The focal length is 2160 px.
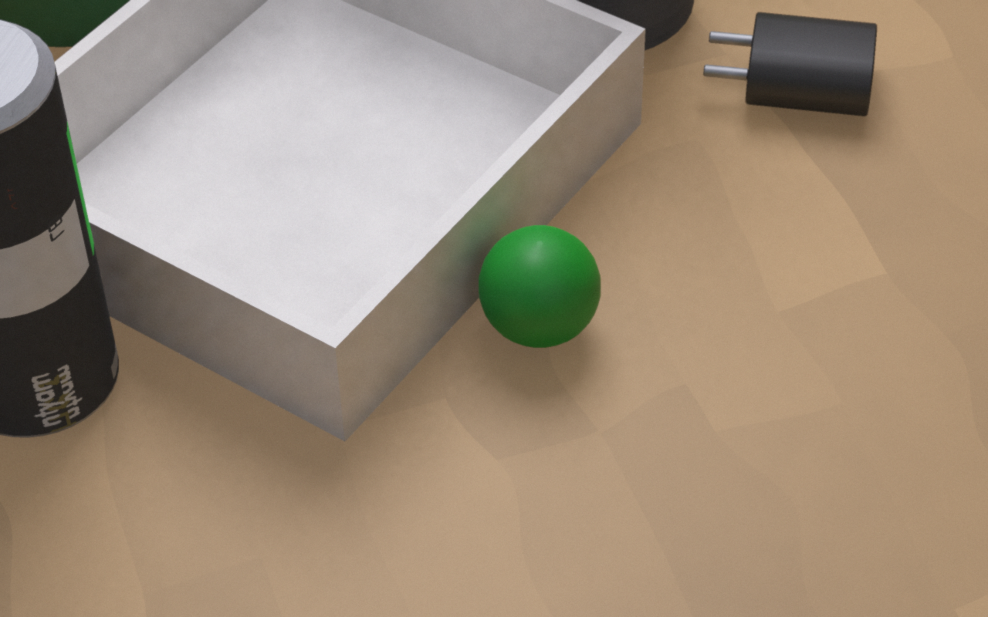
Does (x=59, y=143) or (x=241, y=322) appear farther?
(x=241, y=322)

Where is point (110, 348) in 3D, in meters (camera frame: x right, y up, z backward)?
(-0.122, -0.013, -0.685)

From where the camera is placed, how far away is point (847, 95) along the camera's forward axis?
0.767 meters

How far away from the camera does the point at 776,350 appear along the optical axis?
2.314ft

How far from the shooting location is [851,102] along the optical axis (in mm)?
769

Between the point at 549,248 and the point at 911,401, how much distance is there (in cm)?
12.6

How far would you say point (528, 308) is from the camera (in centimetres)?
68.1

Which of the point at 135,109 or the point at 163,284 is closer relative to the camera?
the point at 163,284

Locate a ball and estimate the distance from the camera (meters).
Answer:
(539, 286), 0.679 meters

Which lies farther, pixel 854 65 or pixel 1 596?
pixel 854 65

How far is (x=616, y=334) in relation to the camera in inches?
28.00

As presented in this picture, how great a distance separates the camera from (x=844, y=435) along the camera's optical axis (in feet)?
2.232

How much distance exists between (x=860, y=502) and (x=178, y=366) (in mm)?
223

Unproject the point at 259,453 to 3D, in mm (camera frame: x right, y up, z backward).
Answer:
(-74, -46, -679)

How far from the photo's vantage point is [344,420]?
2.216 feet

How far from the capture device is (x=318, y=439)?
26.88 inches

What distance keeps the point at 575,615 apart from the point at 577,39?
226 mm

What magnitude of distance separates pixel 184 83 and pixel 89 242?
15.6 cm
